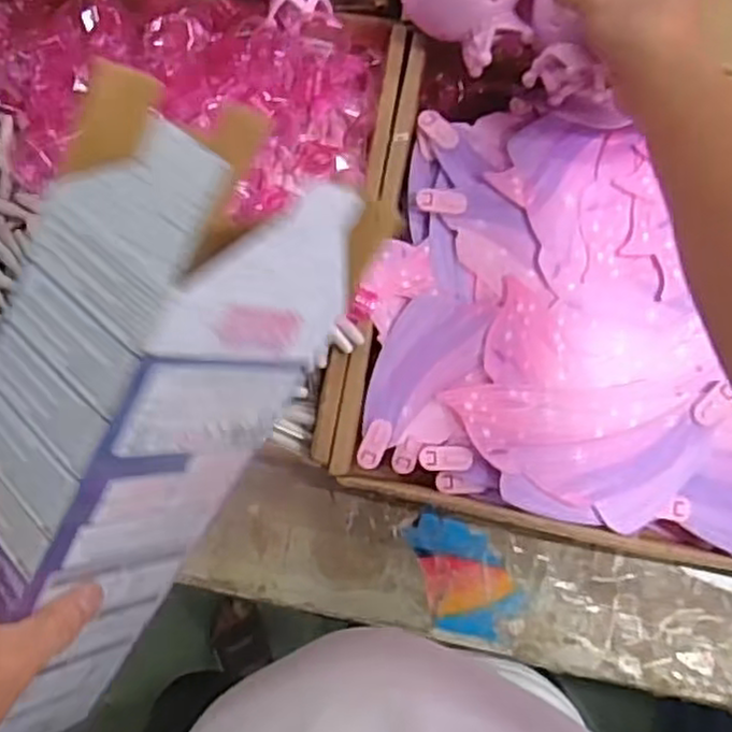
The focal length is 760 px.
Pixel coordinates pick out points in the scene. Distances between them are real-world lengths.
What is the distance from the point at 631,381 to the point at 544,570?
0.154m

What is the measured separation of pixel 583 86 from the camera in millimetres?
549

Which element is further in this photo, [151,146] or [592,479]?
[592,479]

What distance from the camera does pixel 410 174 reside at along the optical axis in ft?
1.910

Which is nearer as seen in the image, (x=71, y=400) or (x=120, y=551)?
(x=71, y=400)

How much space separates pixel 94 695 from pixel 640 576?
0.395 m

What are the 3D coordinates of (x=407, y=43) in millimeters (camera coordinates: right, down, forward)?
(29, -250, 574)

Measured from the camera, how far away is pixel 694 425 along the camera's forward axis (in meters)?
0.572

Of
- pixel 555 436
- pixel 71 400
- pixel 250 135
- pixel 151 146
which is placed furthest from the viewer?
pixel 555 436

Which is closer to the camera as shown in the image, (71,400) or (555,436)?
(71,400)

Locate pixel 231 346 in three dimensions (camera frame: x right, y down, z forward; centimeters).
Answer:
(-6.2, -1.0, 33.3)

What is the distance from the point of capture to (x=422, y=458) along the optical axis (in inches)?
22.14

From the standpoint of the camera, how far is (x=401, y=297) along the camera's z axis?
55.5 cm

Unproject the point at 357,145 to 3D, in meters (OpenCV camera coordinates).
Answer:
(-0.010, -0.170, 0.571)

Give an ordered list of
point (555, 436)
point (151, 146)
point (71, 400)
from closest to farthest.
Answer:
point (151, 146) < point (71, 400) < point (555, 436)

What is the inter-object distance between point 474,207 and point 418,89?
10.1cm

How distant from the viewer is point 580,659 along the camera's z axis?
0.596 m

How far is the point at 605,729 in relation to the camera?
1330mm

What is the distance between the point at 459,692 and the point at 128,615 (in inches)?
7.35

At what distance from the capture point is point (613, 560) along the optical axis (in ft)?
1.991

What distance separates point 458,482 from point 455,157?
23.8 cm

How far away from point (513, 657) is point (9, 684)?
372mm

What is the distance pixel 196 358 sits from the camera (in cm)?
32.3
